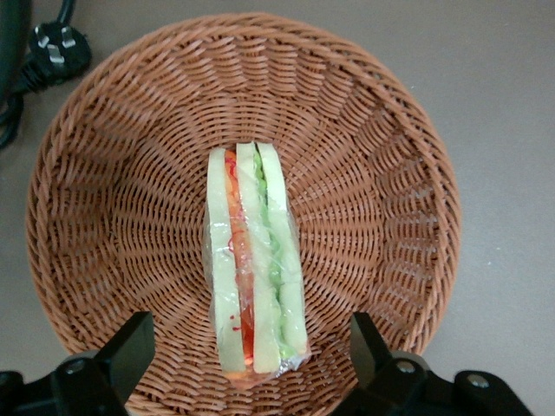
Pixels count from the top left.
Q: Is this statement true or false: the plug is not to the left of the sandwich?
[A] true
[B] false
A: B
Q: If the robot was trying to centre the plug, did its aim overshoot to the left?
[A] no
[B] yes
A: A
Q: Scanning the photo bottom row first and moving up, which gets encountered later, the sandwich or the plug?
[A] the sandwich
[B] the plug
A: B
